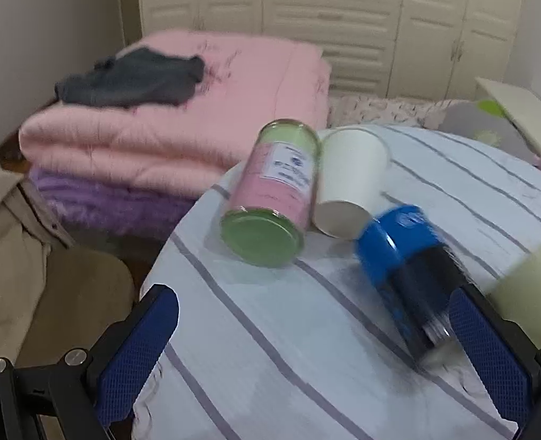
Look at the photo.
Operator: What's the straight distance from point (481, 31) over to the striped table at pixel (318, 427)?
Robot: 2.111 m.
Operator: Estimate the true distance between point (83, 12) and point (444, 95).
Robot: 3.044 m.
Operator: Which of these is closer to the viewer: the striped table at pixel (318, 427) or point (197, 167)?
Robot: The striped table at pixel (318, 427).
